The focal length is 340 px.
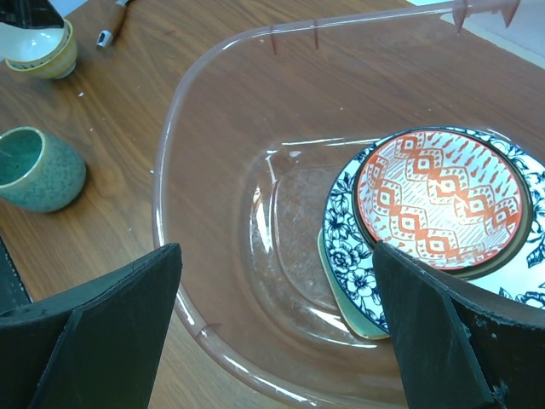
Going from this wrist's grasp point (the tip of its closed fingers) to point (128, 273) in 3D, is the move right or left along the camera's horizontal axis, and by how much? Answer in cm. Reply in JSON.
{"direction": "left", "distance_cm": 4.6}

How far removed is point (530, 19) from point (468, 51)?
9.2 cm

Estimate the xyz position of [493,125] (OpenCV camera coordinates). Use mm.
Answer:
(268, -105, 415)

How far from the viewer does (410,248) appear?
280 millimetres

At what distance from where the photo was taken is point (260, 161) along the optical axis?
45.3 centimetres

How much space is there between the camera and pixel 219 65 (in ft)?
1.070

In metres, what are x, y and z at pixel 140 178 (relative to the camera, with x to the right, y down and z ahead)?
(-0.198, -0.045, 0.477)

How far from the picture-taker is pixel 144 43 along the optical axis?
0.591m

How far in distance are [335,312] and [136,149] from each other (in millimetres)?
367

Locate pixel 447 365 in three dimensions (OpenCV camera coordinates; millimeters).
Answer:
(43, 39, 84)

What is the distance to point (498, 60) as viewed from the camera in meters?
0.450

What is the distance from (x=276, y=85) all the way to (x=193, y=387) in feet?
1.123

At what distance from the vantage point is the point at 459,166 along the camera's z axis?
0.284 metres

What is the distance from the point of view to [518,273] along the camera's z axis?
0.921ft

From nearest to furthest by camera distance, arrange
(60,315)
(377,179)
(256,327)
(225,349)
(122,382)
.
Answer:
(60,315) → (122,382) → (225,349) → (377,179) → (256,327)

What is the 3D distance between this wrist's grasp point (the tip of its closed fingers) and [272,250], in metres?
0.254

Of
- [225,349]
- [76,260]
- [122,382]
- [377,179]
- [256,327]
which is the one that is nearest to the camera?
[122,382]

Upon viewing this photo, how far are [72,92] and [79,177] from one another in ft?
0.677

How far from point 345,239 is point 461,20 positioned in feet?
0.741

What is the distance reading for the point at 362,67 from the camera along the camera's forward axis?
1.186 feet

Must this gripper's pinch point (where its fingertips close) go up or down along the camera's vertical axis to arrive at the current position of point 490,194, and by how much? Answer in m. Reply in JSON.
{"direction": "up", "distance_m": 0.030}

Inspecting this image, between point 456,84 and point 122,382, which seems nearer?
point 122,382

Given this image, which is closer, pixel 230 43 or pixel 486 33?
pixel 230 43

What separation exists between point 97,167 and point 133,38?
0.267m

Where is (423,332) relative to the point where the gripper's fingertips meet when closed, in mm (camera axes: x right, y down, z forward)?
(44, 18, -52)

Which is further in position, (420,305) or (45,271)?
(45,271)

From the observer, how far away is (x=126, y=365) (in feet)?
0.318
